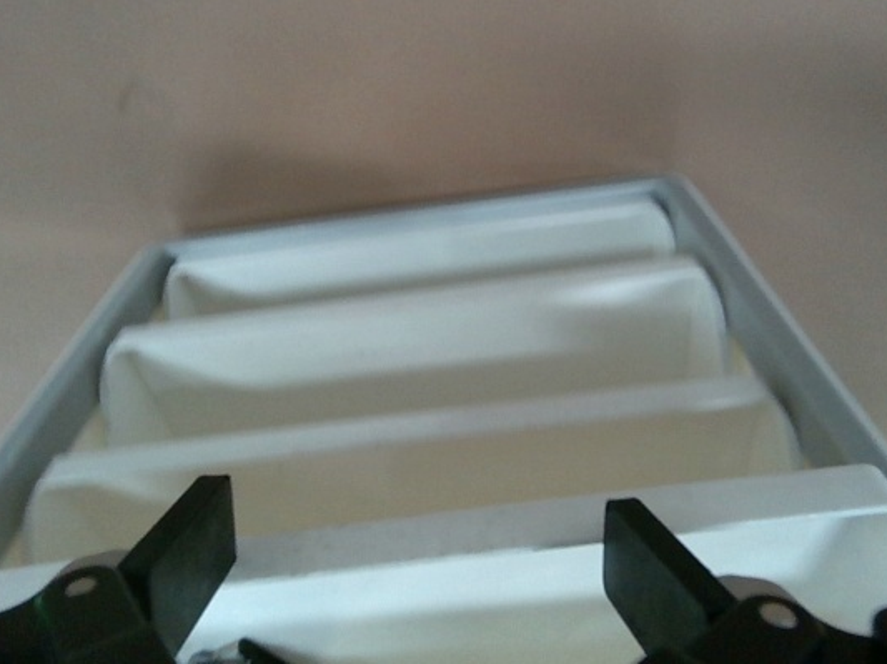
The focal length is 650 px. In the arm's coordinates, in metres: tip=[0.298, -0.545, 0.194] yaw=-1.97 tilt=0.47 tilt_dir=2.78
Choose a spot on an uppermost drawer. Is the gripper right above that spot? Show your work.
Uppermost drawer: at (591, 579)
Where the gripper would land: (422, 515)
Offset right in the picture: about 0.043 m
Offset up in the picture: about -0.018 m
Picture right, in the arm's axes = (cos(yaw), sin(yaw)) = (cos(-1.97), sin(-1.97)) = (-0.389, -0.921)
Picture up, in the arm's axes = (-sin(yaw), cos(yaw)) = (0.921, -0.389)
Move = offset right * picture right + offset up * picture up = 0.043 * (-0.389, -0.921) + (-0.018) * (0.921, -0.389) = (-0.033, -0.033) m
Target = tip + move = (0.298, -0.545) + (-0.033, -0.033) = (0.265, -0.578) m
Distance to move = sqrt((-0.033)^2 + (-0.033)^2) = 0.047 m
Lined up (within 0.02 m)? 0.047 >= 0.02, so no
